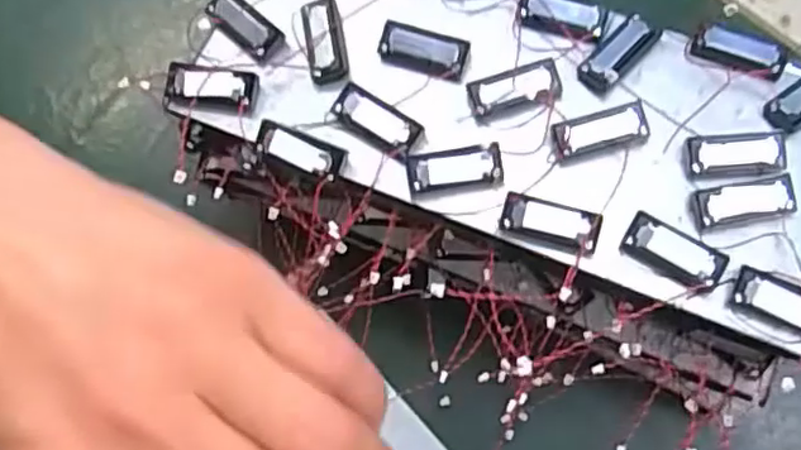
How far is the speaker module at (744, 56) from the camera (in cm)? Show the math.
Edges: (692, 37), (785, 65)
Physical span: about 2.9 cm
Span in pixels = sqrt((785 - 692)^2 + (65 - 37)^2) = 97 px
Focal length: about 750 px
Depth = focal length * physical span / span in pixels = 750 * 2.9 / 97 = 22.4 cm
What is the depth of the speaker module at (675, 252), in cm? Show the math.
Edges: (627, 229), (722, 278)
Physical span: about 2.9 cm
Span in pixels = sqrt((722 - 627)^2 + (278 - 229)^2) = 107 px
Depth = focal length * physical span / span in pixels = 750 * 2.9 / 107 = 20.3 cm
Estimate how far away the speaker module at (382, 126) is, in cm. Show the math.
Edges: (336, 98), (415, 146)
Physical span: about 2.7 cm
Span in pixels = sqrt((415 - 336)^2 + (146 - 98)^2) = 92 px
Depth = focal length * physical span / span in pixels = 750 * 2.7 / 92 = 22.0 cm
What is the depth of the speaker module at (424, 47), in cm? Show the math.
Edges: (379, 40), (466, 64)
Physical span: about 2.7 cm
Span in pixels = sqrt((466 - 379)^2 + (64 - 40)^2) = 90 px
Depth = focal length * physical span / span in pixels = 750 * 2.7 / 90 = 22.5 cm
